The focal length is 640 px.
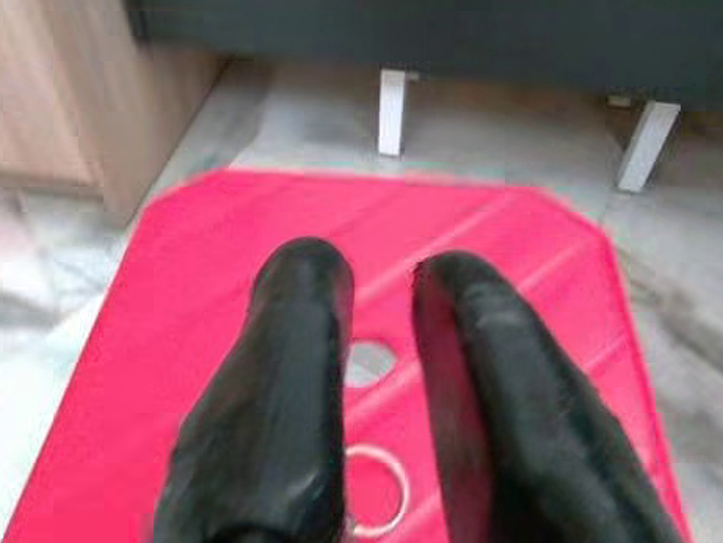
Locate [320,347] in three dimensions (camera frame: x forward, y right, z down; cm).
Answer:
(6.6, -0.4, 0.8)

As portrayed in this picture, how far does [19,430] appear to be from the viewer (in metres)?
0.743

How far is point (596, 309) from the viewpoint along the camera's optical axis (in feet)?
1.027

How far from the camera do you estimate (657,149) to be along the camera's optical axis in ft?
3.177

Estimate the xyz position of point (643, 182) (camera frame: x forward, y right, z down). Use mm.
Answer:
(1023, 452, -142)

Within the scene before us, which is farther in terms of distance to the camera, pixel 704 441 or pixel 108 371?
pixel 704 441

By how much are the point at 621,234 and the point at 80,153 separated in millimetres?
800

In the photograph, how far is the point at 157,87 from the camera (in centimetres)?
99.3

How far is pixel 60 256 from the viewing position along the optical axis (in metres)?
0.928

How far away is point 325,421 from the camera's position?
61 millimetres

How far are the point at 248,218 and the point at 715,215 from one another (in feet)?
2.989

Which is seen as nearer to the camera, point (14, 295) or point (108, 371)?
point (108, 371)

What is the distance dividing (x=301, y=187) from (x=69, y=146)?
619 millimetres

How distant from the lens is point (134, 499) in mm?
243

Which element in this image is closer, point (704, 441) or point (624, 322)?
point (624, 322)

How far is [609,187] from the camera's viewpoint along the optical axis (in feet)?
3.450

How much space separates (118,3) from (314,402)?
3.069ft
